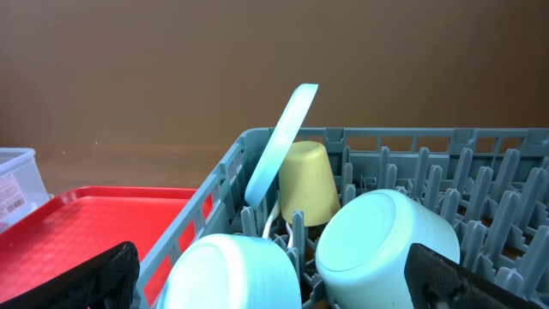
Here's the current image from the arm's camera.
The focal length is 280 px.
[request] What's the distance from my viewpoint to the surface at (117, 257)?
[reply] Estimated at 82 millimetres.
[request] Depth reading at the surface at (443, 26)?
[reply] Estimated at 508 millimetres.
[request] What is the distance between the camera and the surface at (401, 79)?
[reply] 556 millimetres, roughly.
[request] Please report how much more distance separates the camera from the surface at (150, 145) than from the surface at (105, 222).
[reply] Looks like 291 millimetres.
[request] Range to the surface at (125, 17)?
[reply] 605 millimetres.
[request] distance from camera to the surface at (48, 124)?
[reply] It's about 757 millimetres away.
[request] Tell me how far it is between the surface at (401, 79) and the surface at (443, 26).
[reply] 113 millimetres
